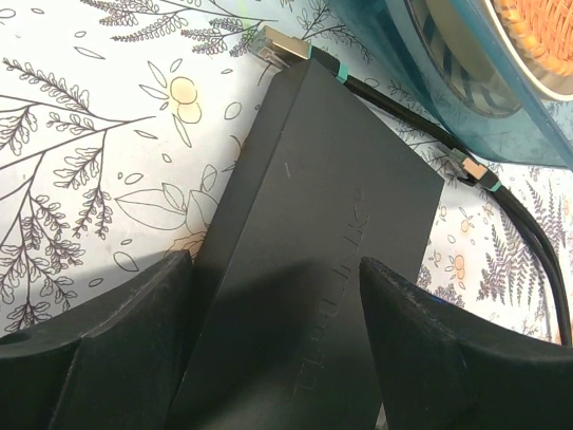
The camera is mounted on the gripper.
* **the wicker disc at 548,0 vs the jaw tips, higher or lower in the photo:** Higher
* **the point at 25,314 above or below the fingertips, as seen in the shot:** Below
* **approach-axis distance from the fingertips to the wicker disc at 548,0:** 15.9 centimeters
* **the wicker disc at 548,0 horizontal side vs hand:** Right
